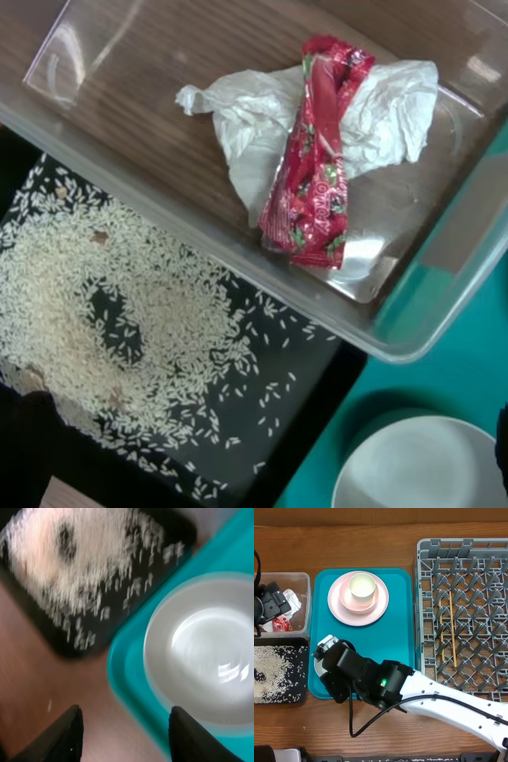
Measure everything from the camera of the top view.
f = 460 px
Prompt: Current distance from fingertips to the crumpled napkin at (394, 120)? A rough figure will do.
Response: 222 mm.

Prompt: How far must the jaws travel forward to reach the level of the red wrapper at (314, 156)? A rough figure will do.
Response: 187 mm.

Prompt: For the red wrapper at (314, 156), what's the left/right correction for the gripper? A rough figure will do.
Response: Right: 19 mm.

